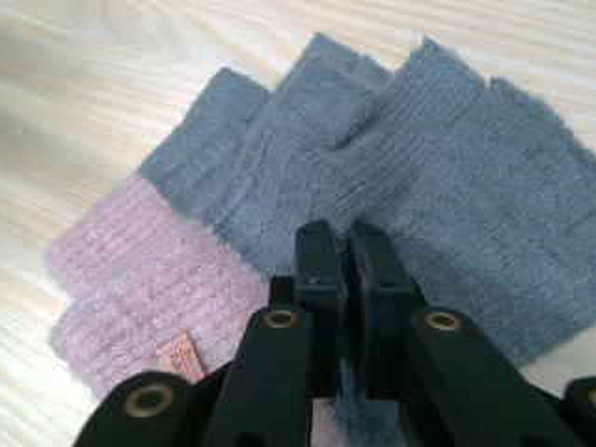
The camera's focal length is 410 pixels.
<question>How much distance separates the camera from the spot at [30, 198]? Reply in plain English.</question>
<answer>Depth: 0.192 metres.</answer>
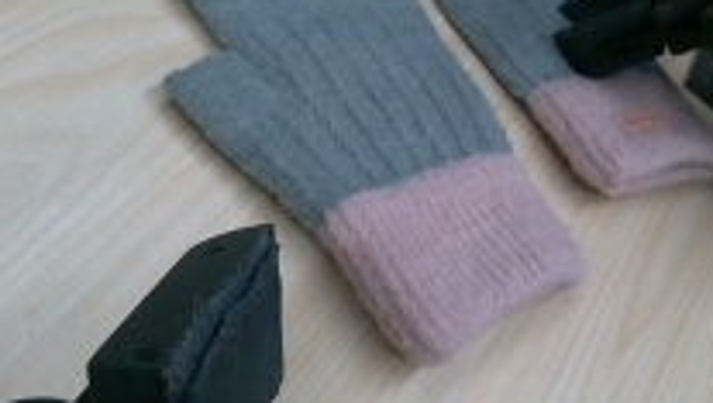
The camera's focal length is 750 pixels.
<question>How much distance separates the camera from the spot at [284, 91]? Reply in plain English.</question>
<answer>Depth: 0.240 metres.</answer>
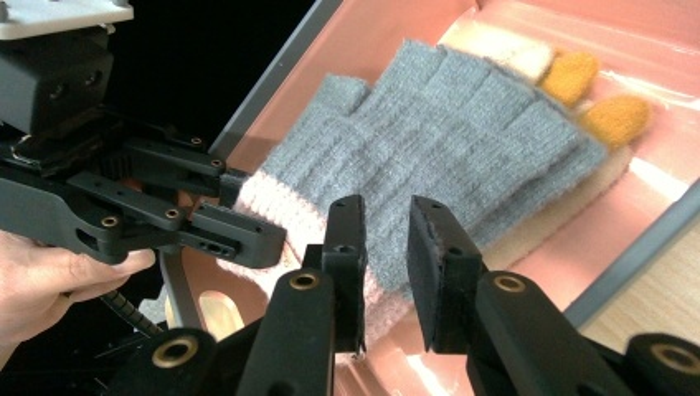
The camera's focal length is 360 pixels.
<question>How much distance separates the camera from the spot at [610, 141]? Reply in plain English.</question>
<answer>Depth: 0.154 metres.</answer>
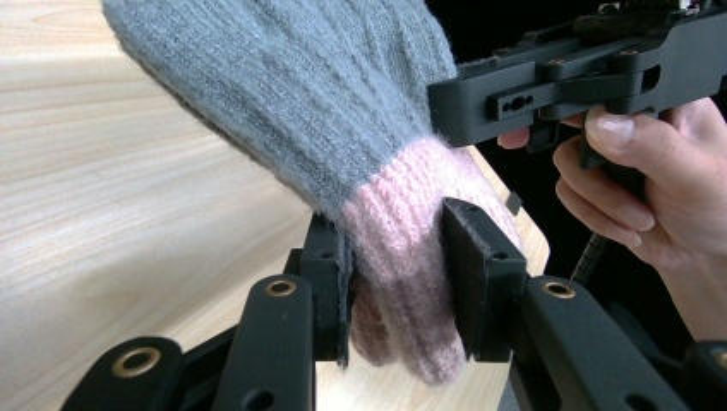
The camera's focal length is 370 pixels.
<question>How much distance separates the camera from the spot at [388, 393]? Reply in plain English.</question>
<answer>Depth: 0.254 metres.</answer>
